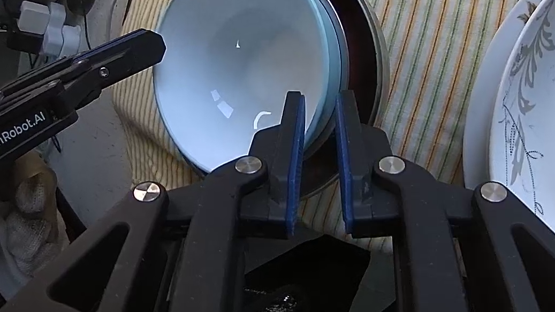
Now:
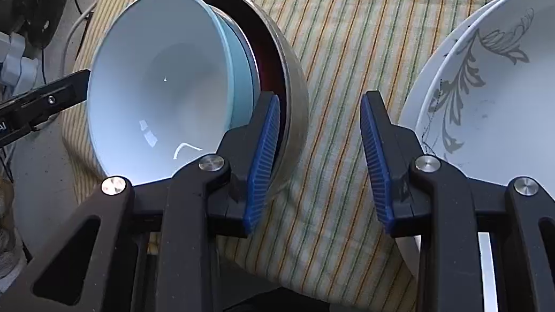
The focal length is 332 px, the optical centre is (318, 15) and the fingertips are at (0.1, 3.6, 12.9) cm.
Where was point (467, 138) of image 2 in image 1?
[539, 101]
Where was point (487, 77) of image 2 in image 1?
out of view
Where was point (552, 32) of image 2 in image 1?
out of view
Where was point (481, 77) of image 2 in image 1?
[553, 42]
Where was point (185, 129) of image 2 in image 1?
[263, 97]
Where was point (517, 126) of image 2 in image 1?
out of view
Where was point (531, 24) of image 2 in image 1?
out of view
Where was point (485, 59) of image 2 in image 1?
out of view
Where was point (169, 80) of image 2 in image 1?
[243, 46]
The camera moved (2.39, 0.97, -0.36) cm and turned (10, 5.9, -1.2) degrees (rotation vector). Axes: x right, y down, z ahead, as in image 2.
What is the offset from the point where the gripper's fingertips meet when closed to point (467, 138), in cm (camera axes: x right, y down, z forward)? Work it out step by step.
In image 1: (539, 101)
Lens distortion: too large to triangulate
Depth by eye ≈ 14.3 cm
Right of the camera ≈ 7.3 cm
Down from the camera ≈ 6.1 cm
Offset = (right, down, depth) - fingertips = (7.3, 6.1, 14.3) - (0.1, 3.6, 12.9) = (7.2, 2.5, 1.4) cm
Would the fingertips close on that exact spot? no
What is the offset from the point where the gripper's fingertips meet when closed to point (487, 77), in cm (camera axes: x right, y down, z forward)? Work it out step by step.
In image 1: out of view, so can't triangulate
Depth by eye ≈ 14.8 cm
Right of the camera ≈ 8.4 cm
Down from the camera ≈ 3.1 cm
Offset = (right, down, depth) - fingertips = (8.4, 3.1, 14.8) - (0.1, 3.6, 12.9) = (8.3, -0.5, 1.9) cm
Would the fingertips close on that exact spot? no
